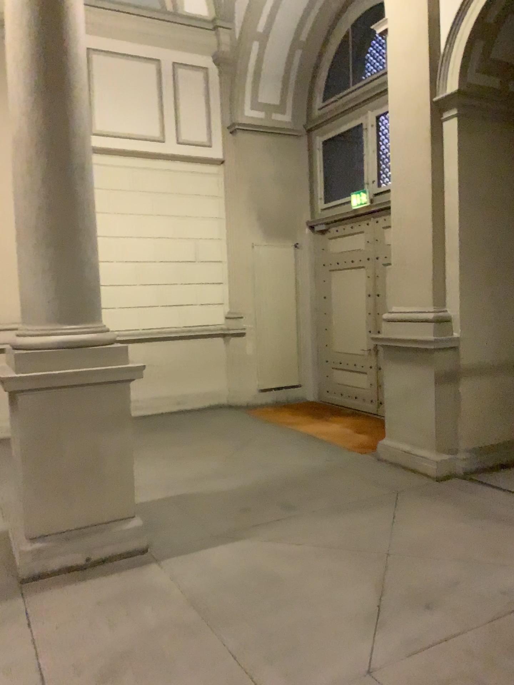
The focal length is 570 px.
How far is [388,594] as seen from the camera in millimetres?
3264

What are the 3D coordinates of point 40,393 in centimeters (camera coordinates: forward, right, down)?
(363, -137, 37)

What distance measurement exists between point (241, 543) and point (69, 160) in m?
2.86

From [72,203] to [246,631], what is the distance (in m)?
2.81

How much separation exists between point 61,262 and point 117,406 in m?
1.04

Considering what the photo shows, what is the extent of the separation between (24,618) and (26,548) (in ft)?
1.80

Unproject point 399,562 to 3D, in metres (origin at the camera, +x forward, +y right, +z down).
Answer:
(3.64, 0.91, 1.45)

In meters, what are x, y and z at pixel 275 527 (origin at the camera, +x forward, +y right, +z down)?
(4.24, 0.15, 1.43)

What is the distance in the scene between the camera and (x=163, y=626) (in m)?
3.03

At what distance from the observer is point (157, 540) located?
4.06m

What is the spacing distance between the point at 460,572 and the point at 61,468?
260 cm

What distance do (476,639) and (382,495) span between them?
6.66 feet

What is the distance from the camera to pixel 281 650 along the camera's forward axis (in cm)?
280

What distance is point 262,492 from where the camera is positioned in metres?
4.96

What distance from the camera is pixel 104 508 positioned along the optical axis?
387 centimetres

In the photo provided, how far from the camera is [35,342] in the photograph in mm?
3652

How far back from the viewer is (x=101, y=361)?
3840 mm

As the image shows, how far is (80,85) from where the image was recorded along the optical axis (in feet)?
12.8
